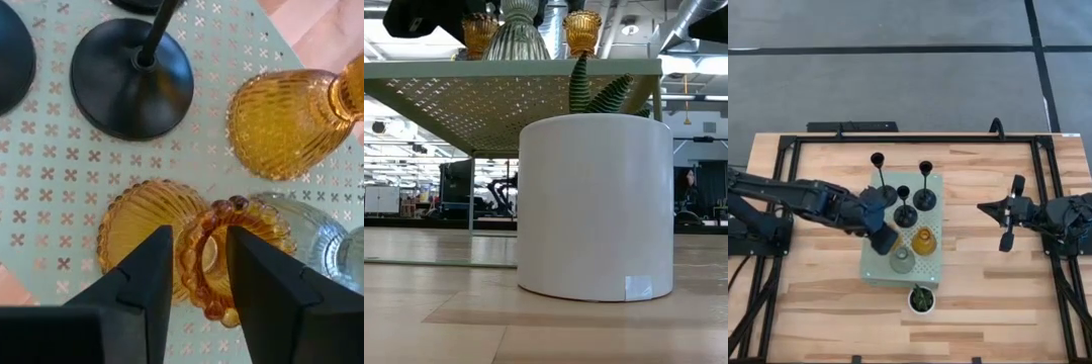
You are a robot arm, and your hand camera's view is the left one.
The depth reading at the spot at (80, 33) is 18.4 cm.
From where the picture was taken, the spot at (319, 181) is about 23.3 cm away.
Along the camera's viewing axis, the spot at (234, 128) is 20.7 cm out.
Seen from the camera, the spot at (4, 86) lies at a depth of 15.9 cm.
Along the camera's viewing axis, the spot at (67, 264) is 17.0 cm out.
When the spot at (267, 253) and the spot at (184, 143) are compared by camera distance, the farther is the spot at (184, 143).
